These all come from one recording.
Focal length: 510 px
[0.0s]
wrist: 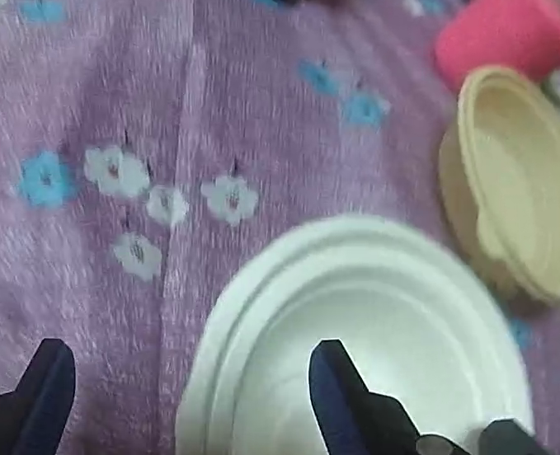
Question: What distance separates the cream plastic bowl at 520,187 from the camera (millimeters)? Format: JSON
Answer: {"value_mm": 330}

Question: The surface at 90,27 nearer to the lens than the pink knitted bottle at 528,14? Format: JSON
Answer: {"value": true}

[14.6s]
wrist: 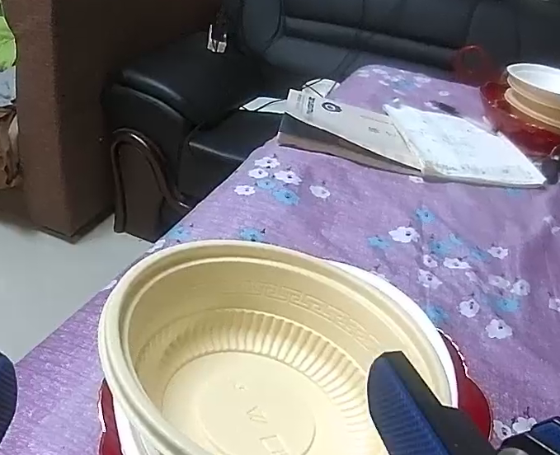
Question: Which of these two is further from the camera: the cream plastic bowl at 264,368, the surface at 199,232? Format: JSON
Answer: {"value": "surface at 199,232"}

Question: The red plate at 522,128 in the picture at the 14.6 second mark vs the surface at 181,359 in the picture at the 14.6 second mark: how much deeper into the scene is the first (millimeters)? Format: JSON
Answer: {"value_mm": 390}

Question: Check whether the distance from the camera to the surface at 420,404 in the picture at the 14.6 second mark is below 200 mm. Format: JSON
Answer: {"value": true}

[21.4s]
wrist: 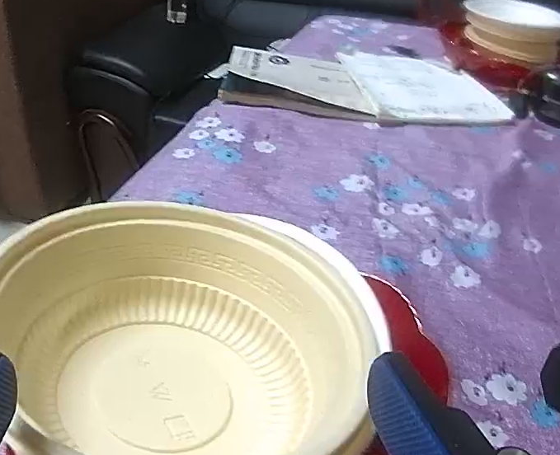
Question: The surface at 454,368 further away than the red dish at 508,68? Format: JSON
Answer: {"value": false}

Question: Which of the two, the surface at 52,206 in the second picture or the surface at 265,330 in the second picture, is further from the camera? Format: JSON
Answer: {"value": "surface at 52,206 in the second picture"}

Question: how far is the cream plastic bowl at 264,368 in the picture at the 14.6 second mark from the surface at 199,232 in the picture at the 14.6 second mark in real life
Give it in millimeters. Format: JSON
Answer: {"value_mm": 195}

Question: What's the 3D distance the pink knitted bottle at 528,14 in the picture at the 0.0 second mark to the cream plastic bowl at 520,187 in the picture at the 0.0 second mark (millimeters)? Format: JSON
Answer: {"value_mm": 118}

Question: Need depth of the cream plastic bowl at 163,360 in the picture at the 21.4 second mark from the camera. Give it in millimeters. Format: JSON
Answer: {"value_mm": 201}

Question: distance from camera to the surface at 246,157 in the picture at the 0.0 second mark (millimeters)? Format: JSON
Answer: {"value_mm": 220}

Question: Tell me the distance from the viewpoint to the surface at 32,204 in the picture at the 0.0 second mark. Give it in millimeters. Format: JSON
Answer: {"value_mm": 162}

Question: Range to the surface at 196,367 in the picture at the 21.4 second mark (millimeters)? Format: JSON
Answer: {"value_mm": 202}

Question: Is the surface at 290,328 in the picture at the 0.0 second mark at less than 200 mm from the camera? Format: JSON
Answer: {"value": true}

